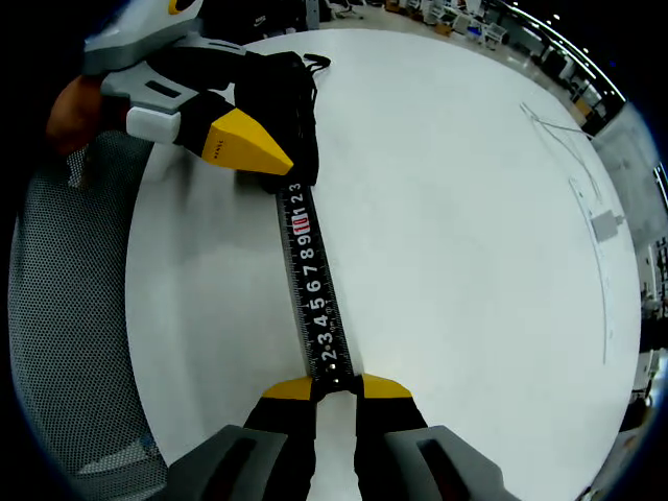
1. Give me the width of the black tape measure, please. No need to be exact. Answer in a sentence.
The black tape measure is approximately 2 cm in width.
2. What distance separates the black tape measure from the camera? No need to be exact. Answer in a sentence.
From the lens, the black tape measure is about 12 cm away.
